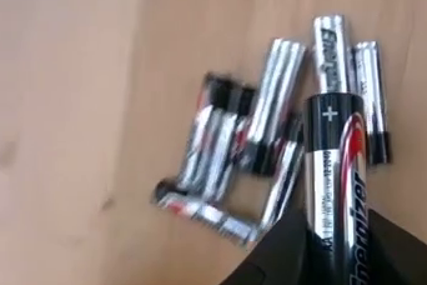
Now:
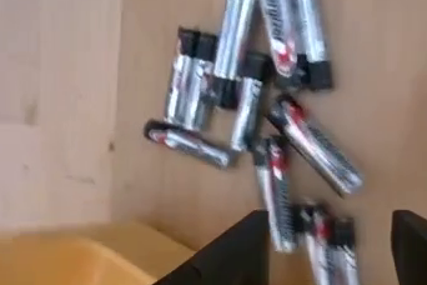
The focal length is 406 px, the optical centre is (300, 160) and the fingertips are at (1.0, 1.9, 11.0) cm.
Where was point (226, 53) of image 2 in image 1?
[265, 111]
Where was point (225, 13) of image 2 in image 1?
[267, 64]
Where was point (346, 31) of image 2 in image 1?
[409, 96]
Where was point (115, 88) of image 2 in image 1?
[120, 137]
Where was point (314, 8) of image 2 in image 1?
[376, 67]
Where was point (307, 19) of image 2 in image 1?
[368, 80]
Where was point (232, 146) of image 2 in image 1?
[261, 223]
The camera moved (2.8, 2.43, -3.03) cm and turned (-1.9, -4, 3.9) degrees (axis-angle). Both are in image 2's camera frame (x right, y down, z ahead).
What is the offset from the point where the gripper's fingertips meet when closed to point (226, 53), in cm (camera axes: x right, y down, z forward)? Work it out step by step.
Match in image 1: (265, 111)
Lens distortion: small
Corrected for the turn = (265, 111) rotated by (1.9, 4, -3.9) degrees = (290, 99)
Disparity in x = 290 − 226 = 64 px
Pixels from centre = 290 − 300 = -10 px
Depth = (focal length × move right − pixels from centre × move ahead) ÷ disparity = (406 × 2.8 − (-10) × (-3.03)) ÷ 64 = (1136.8 − 30.3) ÷ 64 = 1106.5 ÷ 64 = 17.3 cm
Right of the camera = (x − centre x) × depth ÷ focal length = (226 − 300) × 17.3 ÷ 406 = -3.2 cm
Down from the camera = (y − centre y) × depth ÷ focal length = (53 − 160) × 17.3 ÷ 406 = -4.6 cm
From the fingertips = (right, down, depth) − fingertips = (-3.2, -4.6, 17.3) − (1.0, 1.9, 11.0) = (-4.2, -6.5, 6.3) cm
Would closing now pinch that exact spot? no
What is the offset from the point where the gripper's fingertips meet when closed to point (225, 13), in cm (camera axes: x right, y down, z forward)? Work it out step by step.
Match in image 1: (267, 64)
Lens distortion: small
Corrected for the turn = (267, 64) rotated by (1.9, 4, -3.9) degrees = (288, 52)
Disparity in x = 288 − 225 = 63 px
Pixels from centre = 288 − 300 = -12 px
Depth = (focal length × move right − pixels from centre × move ahead) ÷ disparity = (406 × 2.8 − (-12) × (-3.03)) ÷ 63 = (1136.8 − 36.36) ÷ 63 = 1100.44 ÷ 63 = 17.5 cm
Right of the camera = (x − centre x) × depth ÷ focal length = (225 − 300) × 17.5 ÷ 406 = -3.2 cm
Down from the camera = (y − centre y) × depth ÷ focal length = (13 − 160) × 17.5 ÷ 406 = -6.3 cm
From the fingertips = (right, down, depth) − fingertips = (-3.2, -6.3, 17.5) − (1.0, 1.9, 11.0) = (-4.2, -8.2, 6.5) cm
Would closing now pinch that exact spot? no
